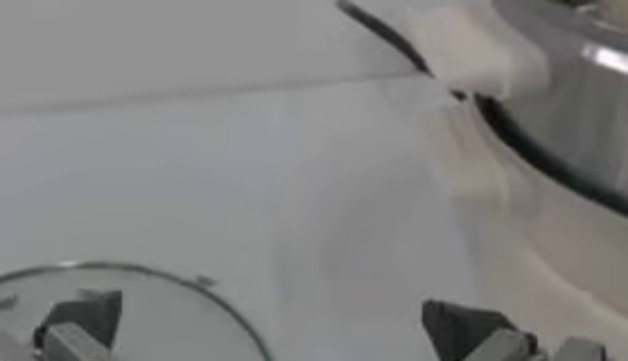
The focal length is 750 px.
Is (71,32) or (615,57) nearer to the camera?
(615,57)

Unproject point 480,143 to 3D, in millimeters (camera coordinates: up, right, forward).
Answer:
(19, 81, 376)

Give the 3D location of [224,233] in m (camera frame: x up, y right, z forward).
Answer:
(-0.039, -0.068, 0.556)

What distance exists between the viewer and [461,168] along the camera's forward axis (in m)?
0.371

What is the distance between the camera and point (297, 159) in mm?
632

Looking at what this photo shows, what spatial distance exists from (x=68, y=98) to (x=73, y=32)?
0.235ft

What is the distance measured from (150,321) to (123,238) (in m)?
0.103

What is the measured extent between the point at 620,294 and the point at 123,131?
1.575ft

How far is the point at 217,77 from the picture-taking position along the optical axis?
731mm

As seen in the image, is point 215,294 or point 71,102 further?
point 71,102

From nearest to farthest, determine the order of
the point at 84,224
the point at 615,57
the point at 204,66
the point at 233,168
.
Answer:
the point at 615,57
the point at 84,224
the point at 233,168
the point at 204,66

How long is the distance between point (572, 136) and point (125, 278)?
315mm

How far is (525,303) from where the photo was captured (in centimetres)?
39.2

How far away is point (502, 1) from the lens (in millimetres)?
338

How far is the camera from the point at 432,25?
1.167 feet

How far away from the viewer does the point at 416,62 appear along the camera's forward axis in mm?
733

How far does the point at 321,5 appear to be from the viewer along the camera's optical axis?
698mm

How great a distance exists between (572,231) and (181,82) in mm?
475

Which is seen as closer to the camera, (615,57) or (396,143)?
(615,57)

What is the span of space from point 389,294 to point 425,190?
0.117 metres

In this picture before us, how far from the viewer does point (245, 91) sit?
740mm

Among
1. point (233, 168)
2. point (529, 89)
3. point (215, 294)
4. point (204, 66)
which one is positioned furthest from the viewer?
point (204, 66)

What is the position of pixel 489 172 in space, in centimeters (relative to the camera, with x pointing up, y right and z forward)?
(0.4, 8.1, 35.9)
